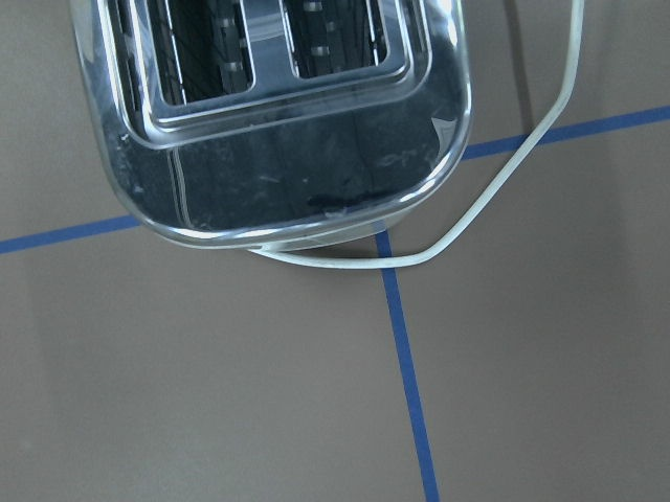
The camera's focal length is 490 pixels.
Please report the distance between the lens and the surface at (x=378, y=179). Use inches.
7.4 inches.

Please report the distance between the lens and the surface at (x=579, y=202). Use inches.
14.2 inches.

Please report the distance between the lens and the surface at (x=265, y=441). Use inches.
14.7 inches.

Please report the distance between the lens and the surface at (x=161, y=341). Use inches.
14.9 inches.

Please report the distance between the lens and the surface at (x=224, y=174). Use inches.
7.5 inches.

